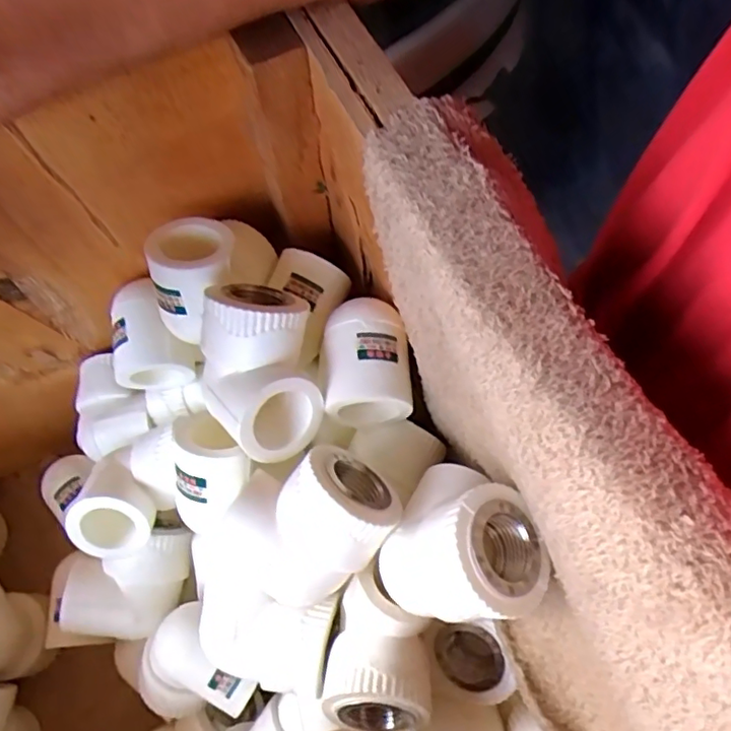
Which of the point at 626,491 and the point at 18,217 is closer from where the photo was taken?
the point at 626,491

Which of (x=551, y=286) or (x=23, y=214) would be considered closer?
(x=551, y=286)

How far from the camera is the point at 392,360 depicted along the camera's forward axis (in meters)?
0.231

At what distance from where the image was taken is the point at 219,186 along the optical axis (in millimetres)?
268

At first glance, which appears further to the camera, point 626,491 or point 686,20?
point 686,20

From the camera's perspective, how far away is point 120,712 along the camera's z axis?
343mm

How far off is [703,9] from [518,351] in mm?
802

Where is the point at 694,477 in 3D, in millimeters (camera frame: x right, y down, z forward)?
(76, 26, 139)

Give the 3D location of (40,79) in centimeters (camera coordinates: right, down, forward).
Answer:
(-9.7, -8.5, 17.8)

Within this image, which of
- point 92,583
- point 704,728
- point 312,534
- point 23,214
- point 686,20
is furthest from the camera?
point 686,20

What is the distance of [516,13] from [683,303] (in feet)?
1.064

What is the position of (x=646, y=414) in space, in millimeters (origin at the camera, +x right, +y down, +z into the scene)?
(68, 12, 146)

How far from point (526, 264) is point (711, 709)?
0.113m

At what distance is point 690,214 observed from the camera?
19.1cm

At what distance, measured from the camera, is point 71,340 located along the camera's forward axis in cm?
31.6

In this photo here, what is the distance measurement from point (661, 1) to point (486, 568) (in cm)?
77.5

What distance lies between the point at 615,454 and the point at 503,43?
0.391 metres

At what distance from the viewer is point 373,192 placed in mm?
185

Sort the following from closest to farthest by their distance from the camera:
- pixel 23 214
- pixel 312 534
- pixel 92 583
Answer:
pixel 312 534 < pixel 23 214 < pixel 92 583

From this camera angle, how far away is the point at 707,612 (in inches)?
4.99

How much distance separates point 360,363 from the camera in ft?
0.745

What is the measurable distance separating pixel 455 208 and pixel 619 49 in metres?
0.768

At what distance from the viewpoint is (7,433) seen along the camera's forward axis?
0.360m
